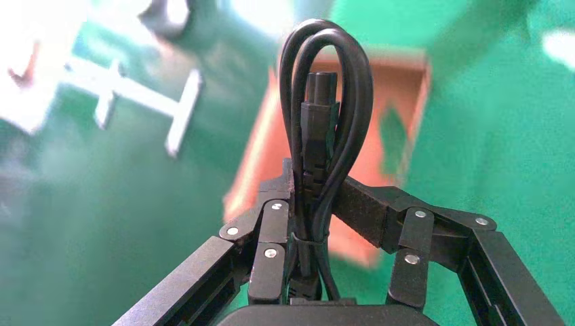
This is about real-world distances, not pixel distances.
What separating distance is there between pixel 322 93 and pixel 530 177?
29.7 cm

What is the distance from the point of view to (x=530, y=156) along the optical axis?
30.4 centimetres

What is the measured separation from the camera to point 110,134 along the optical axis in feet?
2.116

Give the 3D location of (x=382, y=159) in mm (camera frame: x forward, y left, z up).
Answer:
(368, -118, 9)

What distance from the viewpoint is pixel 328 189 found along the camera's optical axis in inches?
5.40

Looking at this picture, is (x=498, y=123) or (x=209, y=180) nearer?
(x=498, y=123)

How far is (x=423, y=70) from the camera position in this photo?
33.2cm

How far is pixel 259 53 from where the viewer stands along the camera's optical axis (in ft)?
1.642

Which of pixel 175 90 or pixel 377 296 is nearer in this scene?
pixel 377 296

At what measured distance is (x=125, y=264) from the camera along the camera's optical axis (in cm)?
54.6

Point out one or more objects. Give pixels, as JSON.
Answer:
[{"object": "cord", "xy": [324, 109]}]

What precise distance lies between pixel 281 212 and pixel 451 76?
0.335m

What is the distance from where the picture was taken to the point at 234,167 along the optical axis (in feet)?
1.564

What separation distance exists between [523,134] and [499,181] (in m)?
0.056

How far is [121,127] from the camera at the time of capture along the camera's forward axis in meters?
0.634

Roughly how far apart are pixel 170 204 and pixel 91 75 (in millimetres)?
452

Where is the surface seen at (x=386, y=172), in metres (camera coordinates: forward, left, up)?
(0.363, -0.121, -0.007)

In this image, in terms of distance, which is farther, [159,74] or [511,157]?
[159,74]
